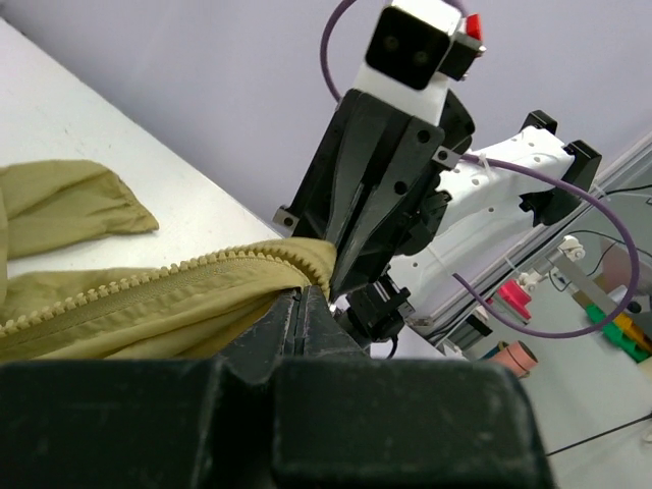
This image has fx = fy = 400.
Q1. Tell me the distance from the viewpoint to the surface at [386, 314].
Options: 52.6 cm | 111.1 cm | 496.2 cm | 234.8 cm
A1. 52.6 cm

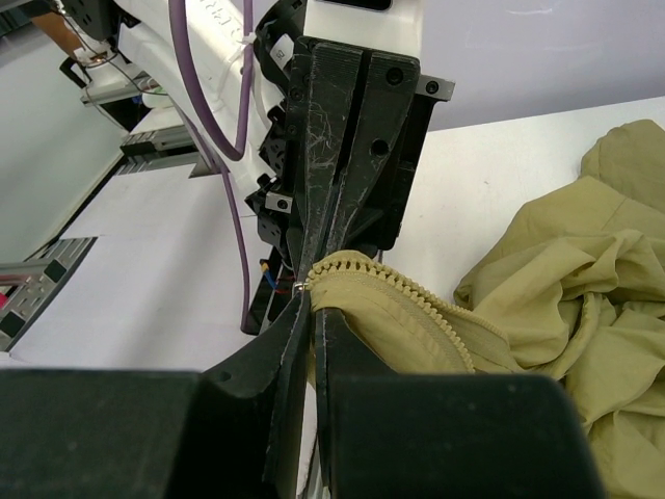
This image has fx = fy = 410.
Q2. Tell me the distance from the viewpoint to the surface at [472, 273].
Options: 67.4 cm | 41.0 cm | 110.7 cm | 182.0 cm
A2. 41.0 cm

